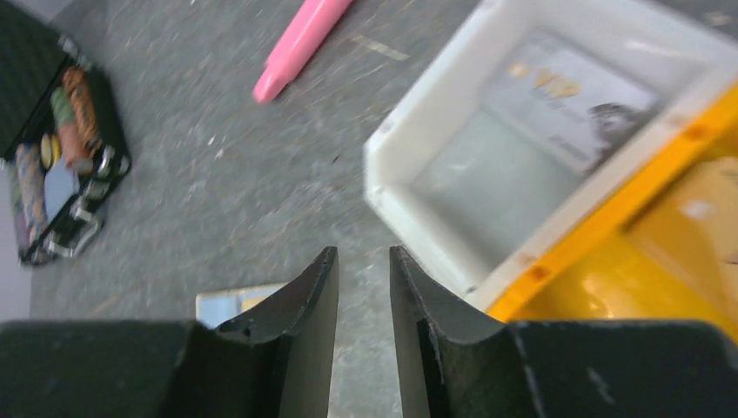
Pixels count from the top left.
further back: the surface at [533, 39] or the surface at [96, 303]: the surface at [96, 303]
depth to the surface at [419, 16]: 32 centimeters
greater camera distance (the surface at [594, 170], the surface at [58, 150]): the surface at [58, 150]
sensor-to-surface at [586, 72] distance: 22 centimeters
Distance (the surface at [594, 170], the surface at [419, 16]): 19 centimeters
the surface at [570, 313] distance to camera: 24 centimeters
